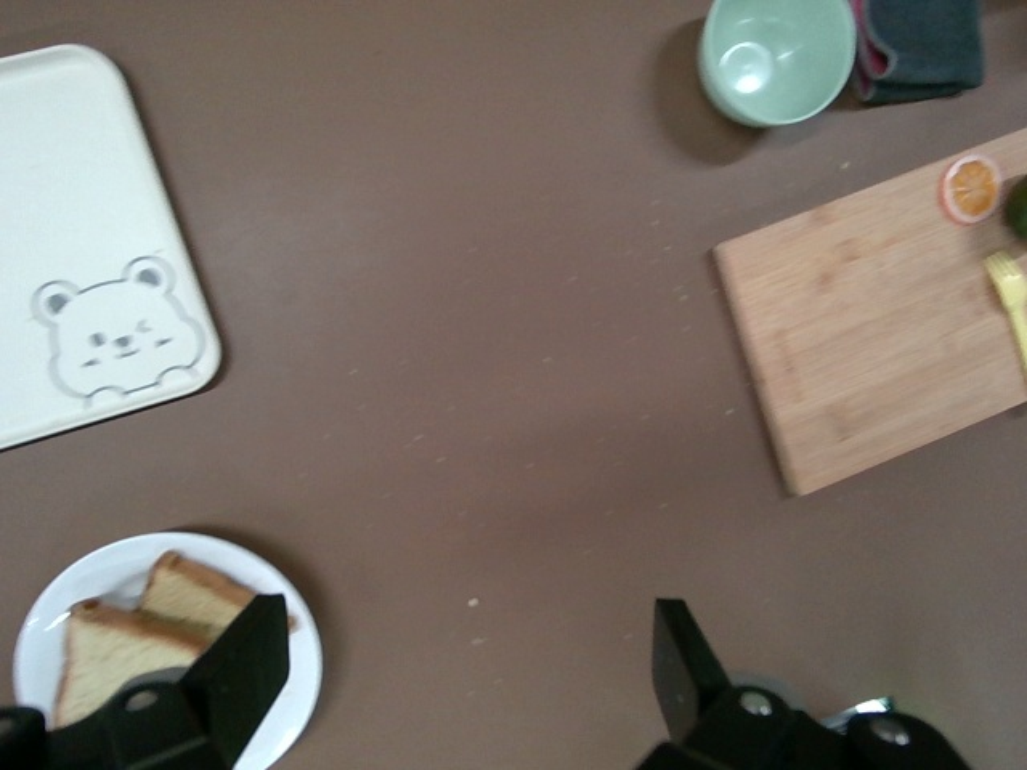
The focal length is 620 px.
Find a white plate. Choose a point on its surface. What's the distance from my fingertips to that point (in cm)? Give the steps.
Where the fingertips would meet: pixel (476, 613), depth: about 16.4 cm
White plate: pixel (108, 336), depth: about 48.6 cm
Forward = object depth - fingertip depth = 48.6 - 16.4 = 32.2 cm
Right of the fingertips: about -31.3 cm
Down from the fingertips: about -10.1 cm
Straight-line distance = sqrt(forward^2 + right^2 + down^2) = sqrt(32.2^2 + (-31.3)^2 + (-10.1)^2) = 46.0 cm
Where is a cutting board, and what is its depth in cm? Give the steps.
Pixel: (875, 332)
Edges: (841, 199), (934, 440)
Size in pixels = sqrt((934 - 841)^2 + (440 - 199)^2) = 258 px
True size: about 23.8 cm
Distance from the camera = focal length * true size / size in pixels = 620 * 23.8 / 258 = 57.2 cm
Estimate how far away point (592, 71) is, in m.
0.513
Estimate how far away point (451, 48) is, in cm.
49.8
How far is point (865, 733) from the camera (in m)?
0.095
